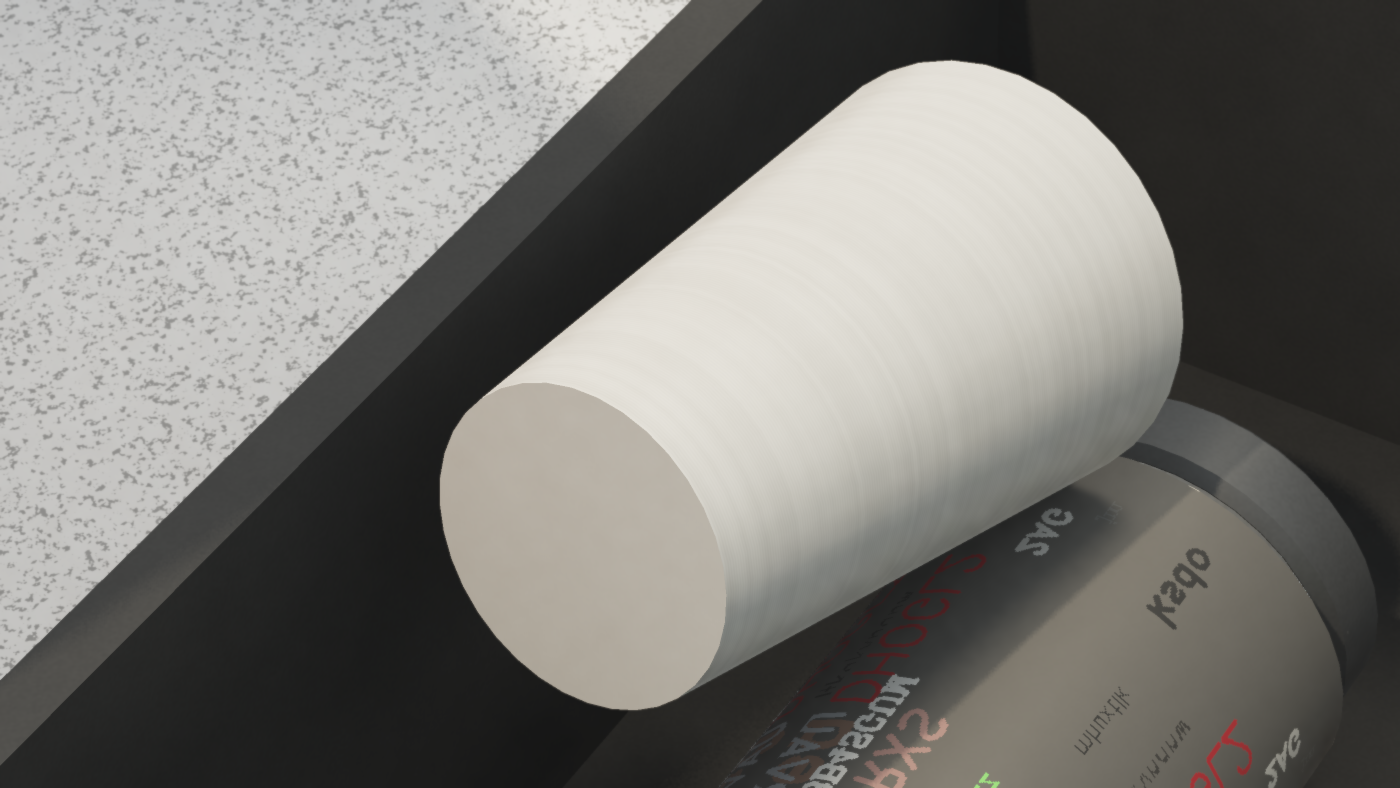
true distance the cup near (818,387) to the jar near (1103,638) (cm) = 7.8
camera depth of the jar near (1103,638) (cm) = 59.0
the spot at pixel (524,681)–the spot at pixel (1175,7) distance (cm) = 16.0
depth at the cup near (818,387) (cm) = 53.6
